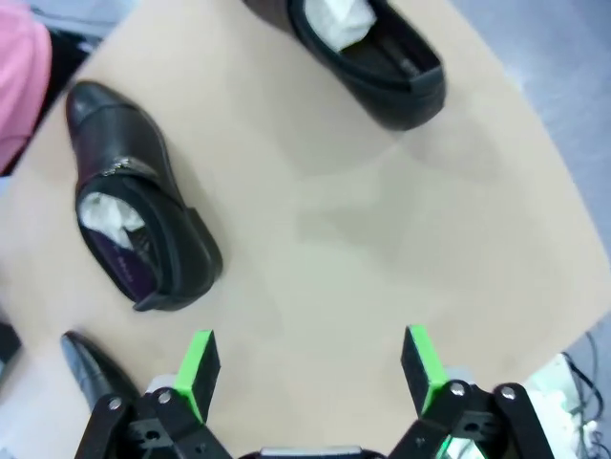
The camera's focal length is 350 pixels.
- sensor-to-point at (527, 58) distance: 101.7 cm.
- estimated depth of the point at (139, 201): 24.4 cm.
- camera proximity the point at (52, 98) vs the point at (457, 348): The point at (457, 348).
